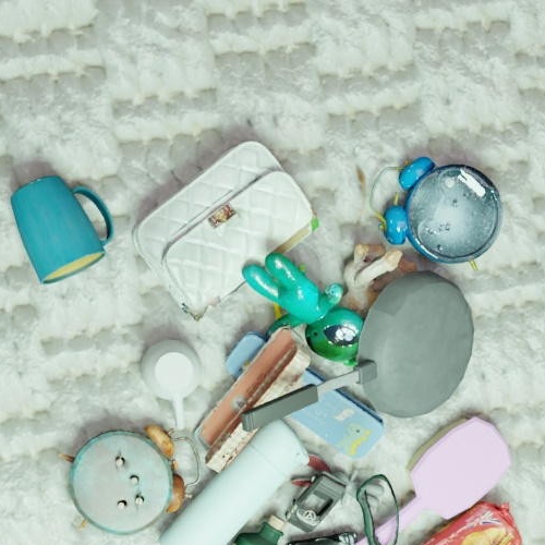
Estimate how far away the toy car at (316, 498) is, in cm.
120.3
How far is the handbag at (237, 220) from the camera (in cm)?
116.6
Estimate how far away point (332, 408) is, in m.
1.179
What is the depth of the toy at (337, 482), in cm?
122.5
